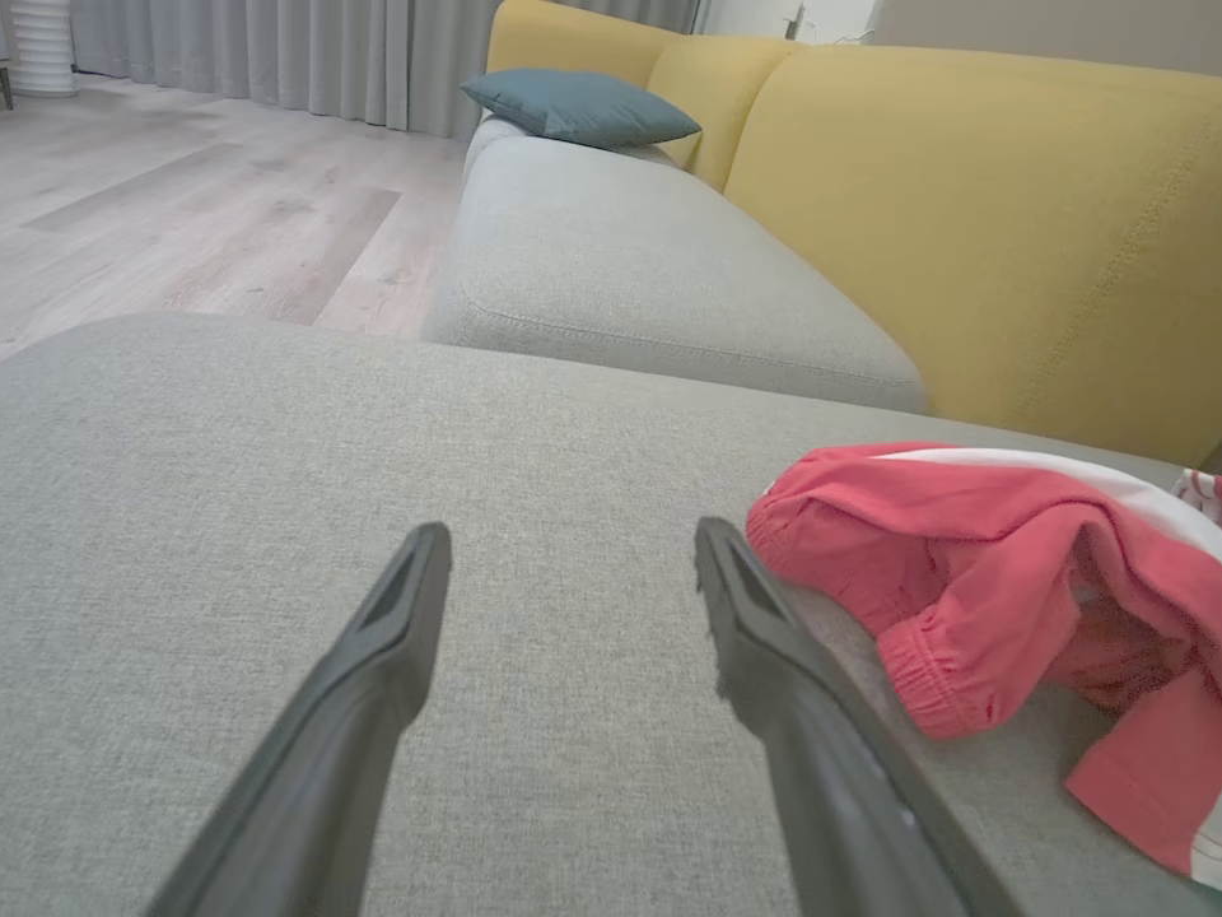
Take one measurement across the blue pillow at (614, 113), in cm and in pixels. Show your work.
Actual span: about 65.1 cm
Opposite edges: (464, 83), (699, 130)
Span in the image = sqrt((699 - 464)^2 + (130 - 83)^2) = 240 px
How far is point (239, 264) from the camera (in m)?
1.403
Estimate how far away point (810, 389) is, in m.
0.648
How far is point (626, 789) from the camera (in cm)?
19.0
